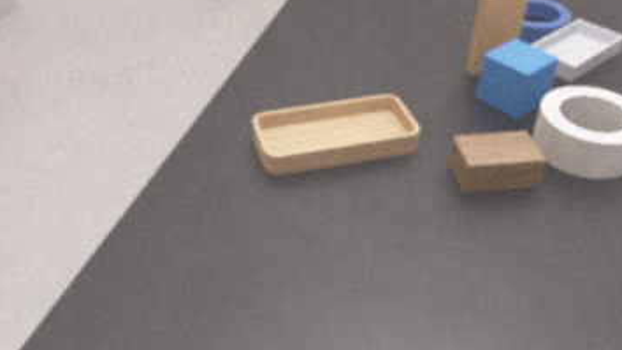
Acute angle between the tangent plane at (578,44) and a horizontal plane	1°
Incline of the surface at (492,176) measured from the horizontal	90°
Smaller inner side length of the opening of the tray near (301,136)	3.1 inches
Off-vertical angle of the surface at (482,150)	90°
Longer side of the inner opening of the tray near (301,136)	6.9 inches
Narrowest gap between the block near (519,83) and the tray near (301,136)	4.5 inches
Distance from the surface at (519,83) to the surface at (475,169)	6.6 inches
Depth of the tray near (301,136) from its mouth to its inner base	0.8 inches
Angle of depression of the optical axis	39°
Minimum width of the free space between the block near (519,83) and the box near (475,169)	3.1 inches
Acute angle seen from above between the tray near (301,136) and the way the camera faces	73°
